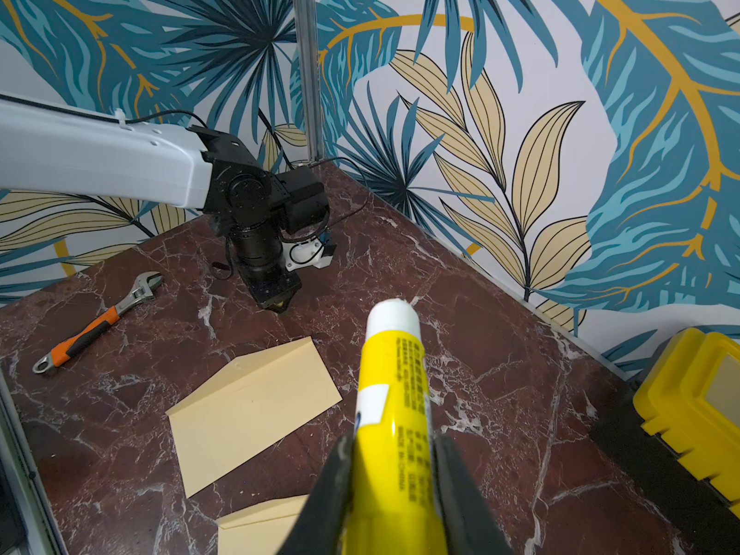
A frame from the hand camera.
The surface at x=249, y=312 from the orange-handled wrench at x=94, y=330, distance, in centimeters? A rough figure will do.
23 centimeters

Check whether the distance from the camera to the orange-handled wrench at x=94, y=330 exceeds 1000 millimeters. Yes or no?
No

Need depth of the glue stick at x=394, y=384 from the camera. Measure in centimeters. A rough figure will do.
10 centimeters

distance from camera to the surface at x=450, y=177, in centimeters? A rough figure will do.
63 centimeters

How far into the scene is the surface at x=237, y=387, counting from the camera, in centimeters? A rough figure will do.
50 centimeters

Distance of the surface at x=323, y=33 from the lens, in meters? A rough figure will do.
0.68 meters

